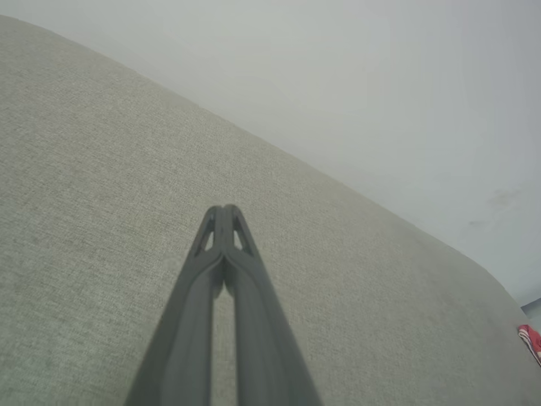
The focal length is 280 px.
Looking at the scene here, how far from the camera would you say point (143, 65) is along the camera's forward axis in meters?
0.558

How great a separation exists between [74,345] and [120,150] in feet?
0.551

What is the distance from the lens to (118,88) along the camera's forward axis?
0.315 meters

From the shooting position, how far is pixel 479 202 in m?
0.790

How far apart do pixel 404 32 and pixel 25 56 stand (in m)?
0.618

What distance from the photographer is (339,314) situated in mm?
259

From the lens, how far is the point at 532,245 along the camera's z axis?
0.895 meters

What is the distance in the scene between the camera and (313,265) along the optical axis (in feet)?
0.929

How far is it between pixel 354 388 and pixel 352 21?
580 mm

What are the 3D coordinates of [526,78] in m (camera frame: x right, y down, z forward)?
(0.524, -0.256, 0.594)

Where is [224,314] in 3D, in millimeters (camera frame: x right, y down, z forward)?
(-32, 79, 194)

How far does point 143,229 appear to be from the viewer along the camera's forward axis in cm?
20.0

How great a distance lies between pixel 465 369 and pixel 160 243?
1.142 feet

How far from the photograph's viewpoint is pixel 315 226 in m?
0.336

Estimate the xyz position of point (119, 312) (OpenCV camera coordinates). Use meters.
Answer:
(-0.091, 0.067, 0.157)

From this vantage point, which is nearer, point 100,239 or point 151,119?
point 100,239

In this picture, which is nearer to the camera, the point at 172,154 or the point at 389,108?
the point at 172,154

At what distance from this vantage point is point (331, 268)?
0.296 metres

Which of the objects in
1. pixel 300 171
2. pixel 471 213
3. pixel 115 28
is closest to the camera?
pixel 300 171

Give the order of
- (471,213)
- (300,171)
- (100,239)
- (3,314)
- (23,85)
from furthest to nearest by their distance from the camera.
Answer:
1. (471,213)
2. (300,171)
3. (23,85)
4. (100,239)
5. (3,314)

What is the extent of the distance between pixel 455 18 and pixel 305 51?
0.279 meters

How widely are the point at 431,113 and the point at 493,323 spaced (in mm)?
426

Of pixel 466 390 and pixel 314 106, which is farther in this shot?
pixel 314 106
